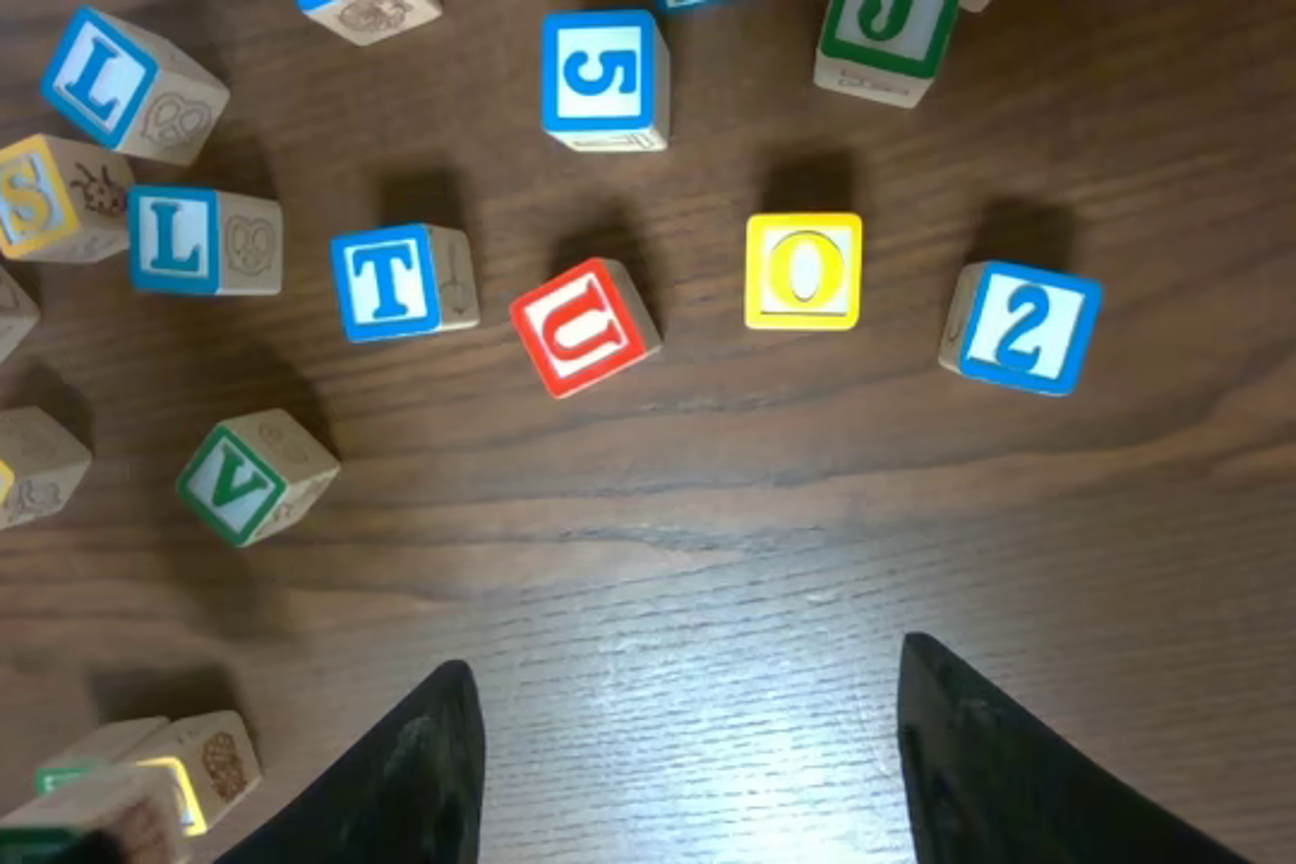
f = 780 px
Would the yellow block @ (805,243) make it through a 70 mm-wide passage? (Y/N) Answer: Y.
